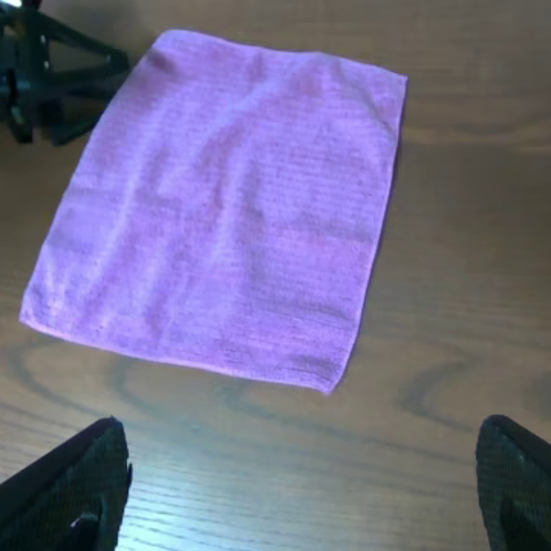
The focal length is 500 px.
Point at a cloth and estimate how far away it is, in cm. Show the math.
Position in the image: (202, 270)
Edge pixels: (77, 170), (378, 240)
Size in the image = √((378 - 77)² + (240 - 170)²) = 309 px
Actual size ≈ 28.2 cm
Distance = focal length · actual size / size in the image = 500 · 28.2 / 309 = 45.6 cm
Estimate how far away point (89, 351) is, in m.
0.412
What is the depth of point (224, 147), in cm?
44.5
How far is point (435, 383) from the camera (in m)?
0.370
